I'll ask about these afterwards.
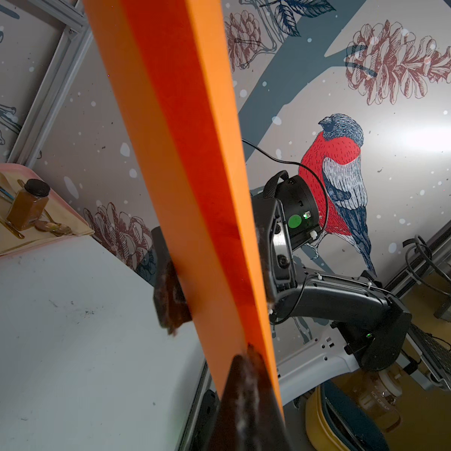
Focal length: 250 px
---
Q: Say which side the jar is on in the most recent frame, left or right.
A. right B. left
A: B
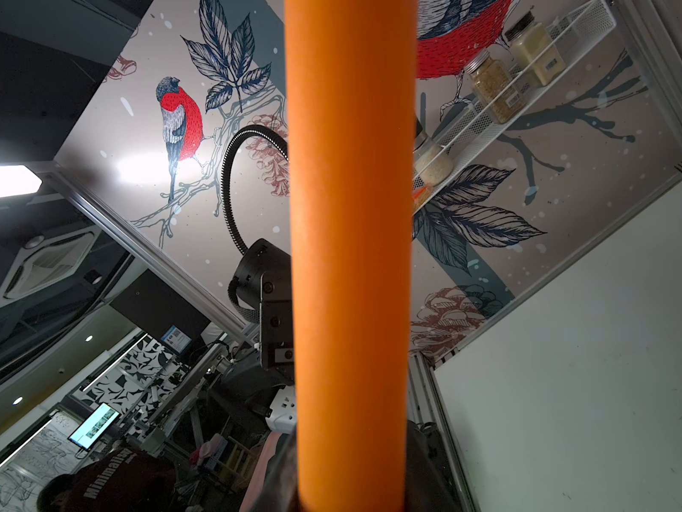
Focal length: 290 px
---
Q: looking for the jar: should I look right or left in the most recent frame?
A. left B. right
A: B
